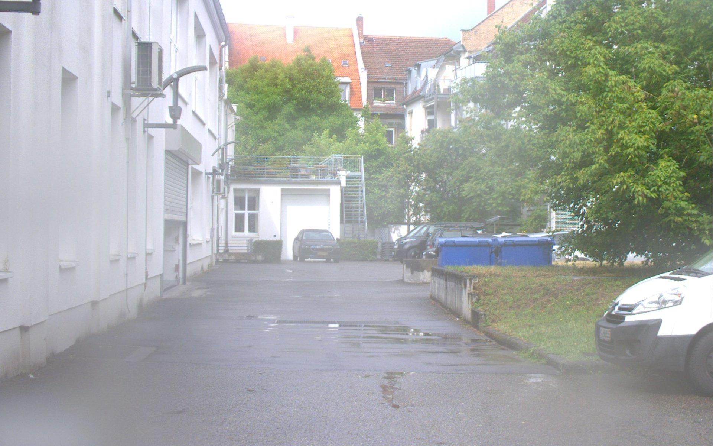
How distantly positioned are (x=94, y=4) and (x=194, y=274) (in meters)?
18.6

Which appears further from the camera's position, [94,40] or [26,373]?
[94,40]

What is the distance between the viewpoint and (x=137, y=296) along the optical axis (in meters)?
20.4

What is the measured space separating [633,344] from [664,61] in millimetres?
9256

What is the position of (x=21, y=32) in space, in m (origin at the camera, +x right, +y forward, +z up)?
(-3.11, 11.88, 1.72)

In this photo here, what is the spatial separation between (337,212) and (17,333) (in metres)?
52.4

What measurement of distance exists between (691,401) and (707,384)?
44 centimetres

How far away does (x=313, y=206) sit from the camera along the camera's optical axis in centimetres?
6428

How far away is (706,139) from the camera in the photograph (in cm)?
2087

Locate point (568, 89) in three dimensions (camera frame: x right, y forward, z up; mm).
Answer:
(3668, 21761, 2199)

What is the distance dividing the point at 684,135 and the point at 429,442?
1350 centimetres

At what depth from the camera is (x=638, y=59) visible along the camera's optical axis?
22.0 m

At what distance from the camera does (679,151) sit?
2052 centimetres

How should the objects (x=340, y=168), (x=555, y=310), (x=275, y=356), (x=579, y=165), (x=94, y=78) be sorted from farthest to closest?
(x=340, y=168) > (x=579, y=165) > (x=555, y=310) > (x=94, y=78) > (x=275, y=356)

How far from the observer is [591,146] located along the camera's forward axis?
63.8 feet

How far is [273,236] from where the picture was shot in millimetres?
53628

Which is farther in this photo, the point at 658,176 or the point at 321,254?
the point at 321,254

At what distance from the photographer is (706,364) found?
12.0 metres

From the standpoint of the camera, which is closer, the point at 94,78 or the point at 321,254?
the point at 94,78

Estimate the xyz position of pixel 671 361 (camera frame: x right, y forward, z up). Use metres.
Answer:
(2.96, 11.86, -1.32)

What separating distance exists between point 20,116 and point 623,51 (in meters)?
12.7

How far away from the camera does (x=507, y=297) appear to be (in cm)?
2122

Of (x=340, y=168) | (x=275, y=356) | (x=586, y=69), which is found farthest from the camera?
(x=340, y=168)
